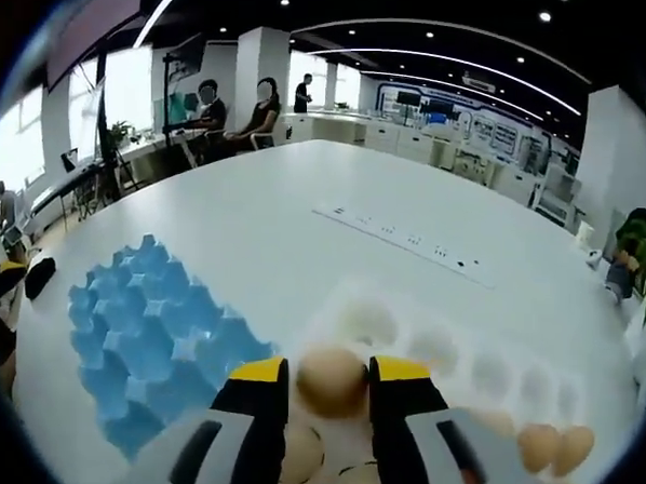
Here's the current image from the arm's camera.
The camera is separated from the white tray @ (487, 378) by 111 millimetres.
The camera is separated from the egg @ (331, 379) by 103 millimetres.
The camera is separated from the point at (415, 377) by 78 millimetres.
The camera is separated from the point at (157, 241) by 275 millimetres.
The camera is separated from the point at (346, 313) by 164 millimetres.
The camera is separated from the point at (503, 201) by 590 millimetres.
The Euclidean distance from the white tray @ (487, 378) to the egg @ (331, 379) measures 119 millimetres.
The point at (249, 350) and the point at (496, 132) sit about 7566 millimetres from each other.
